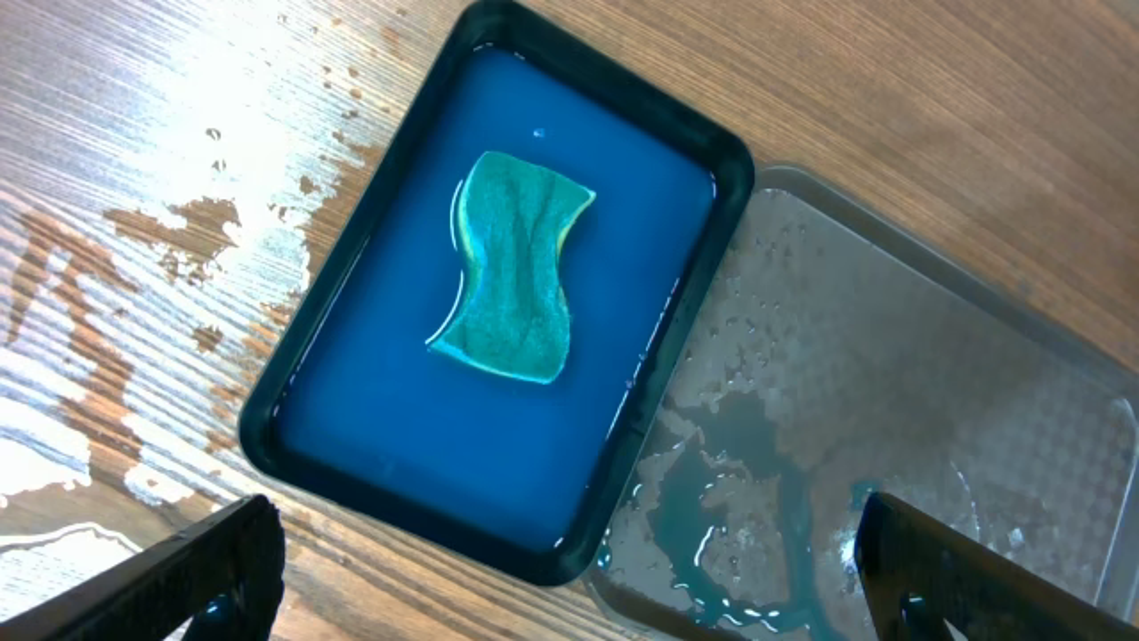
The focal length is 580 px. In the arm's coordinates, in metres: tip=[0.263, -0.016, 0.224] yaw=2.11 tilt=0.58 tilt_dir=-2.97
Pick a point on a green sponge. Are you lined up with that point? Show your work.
Green sponge: at (504, 332)
Spot straight below the gripper: (470, 415)
Gap right in the picture ≈ 0.014 m
Gap up in the picture ≈ 0.045 m
Picture right, in the arm's axes = (cos(yaw), sin(yaw)) = (cos(2.11), sin(2.11)) = (-0.513, 0.858)
Picture up, in the arm's axes = (-sin(yaw), cos(yaw)) = (-0.858, -0.513)
Move = gap right × picture right + gap up × picture up = 0.014 × (-0.513, 0.858) + 0.045 × (-0.858, -0.513) = (-0.046, -0.011) m
Goal = tip + move = (0.263, -0.016) + (-0.046, -0.011) = (0.217, -0.027) m
Length of the move = √((-0.046)² + (-0.011)²) = 0.047 m
Lined up (within 0.02 m)? 0.047 ≥ 0.02, so no
